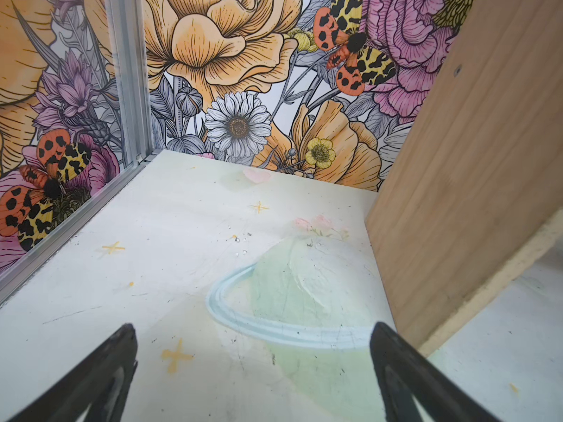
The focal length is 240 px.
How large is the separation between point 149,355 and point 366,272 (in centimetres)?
24.5

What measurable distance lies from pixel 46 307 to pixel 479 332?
41.7 cm

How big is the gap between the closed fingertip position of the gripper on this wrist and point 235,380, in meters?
0.12

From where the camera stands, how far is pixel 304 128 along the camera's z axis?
0.45 meters

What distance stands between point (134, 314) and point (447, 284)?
0.850 feet

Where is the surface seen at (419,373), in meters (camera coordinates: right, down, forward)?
(0.040, 0.045, 0.076)

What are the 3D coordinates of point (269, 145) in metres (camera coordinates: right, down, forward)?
(-0.028, -0.123, 0.472)

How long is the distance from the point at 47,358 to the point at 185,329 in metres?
0.10

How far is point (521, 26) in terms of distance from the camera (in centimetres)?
18.6

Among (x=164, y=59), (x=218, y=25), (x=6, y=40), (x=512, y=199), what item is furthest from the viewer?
(x=164, y=59)

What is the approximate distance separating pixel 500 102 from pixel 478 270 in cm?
11.4

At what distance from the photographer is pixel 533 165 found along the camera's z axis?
15.8 centimetres

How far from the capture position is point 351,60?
15.53 inches

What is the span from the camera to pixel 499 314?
12.02 inches

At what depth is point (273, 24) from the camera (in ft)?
1.20

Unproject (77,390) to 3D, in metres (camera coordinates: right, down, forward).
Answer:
(-0.054, 0.045, 0.058)

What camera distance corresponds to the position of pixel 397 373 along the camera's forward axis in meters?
0.09

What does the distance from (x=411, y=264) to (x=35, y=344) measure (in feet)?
1.07

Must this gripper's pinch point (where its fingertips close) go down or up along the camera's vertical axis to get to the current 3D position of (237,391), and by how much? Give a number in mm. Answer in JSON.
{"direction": "down", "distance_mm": 77}

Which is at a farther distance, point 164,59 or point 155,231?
point 164,59

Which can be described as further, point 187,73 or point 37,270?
point 187,73

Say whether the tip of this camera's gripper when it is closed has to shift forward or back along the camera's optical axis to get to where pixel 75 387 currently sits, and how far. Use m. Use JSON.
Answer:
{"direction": "back", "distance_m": 0.037}

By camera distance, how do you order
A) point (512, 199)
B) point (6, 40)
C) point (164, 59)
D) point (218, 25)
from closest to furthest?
1. point (512, 199)
2. point (6, 40)
3. point (218, 25)
4. point (164, 59)

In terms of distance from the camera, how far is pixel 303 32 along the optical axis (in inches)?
14.66

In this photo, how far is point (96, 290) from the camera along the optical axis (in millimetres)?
204

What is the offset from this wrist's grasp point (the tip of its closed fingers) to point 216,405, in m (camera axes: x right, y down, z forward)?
(-0.035, 0.081, 0.073)

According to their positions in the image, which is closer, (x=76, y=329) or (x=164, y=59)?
(x=76, y=329)
